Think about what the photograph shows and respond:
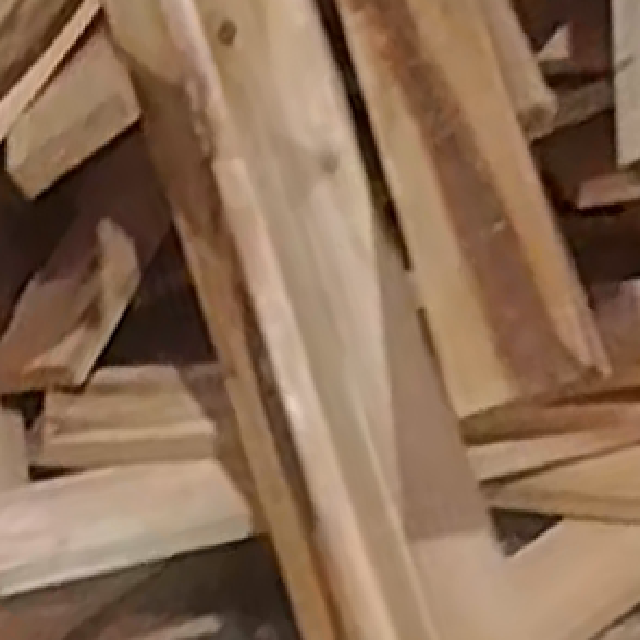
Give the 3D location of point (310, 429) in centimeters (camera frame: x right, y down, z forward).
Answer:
(-0.5, 5.5, 75.2)

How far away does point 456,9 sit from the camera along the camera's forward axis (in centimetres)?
77.8

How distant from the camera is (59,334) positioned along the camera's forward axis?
0.897 metres

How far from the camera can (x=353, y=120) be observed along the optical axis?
0.788 m

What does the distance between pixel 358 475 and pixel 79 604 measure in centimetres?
25.0

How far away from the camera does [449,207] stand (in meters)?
0.720

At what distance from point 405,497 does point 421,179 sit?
0.157 meters

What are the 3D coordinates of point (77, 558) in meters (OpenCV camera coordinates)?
(-0.134, 0.131, 0.818)

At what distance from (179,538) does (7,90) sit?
26.0cm

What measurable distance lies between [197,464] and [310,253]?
16.0cm

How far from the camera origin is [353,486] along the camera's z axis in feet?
2.452

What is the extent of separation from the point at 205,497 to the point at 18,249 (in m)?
0.230

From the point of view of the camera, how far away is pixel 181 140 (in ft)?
2.634

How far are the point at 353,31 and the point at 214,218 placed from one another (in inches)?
4.74

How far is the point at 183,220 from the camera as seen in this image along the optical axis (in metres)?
0.812

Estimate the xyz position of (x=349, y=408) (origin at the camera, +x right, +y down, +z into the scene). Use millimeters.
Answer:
(15, 45, 760)

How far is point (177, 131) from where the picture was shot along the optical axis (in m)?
0.810

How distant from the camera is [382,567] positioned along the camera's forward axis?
0.739 metres
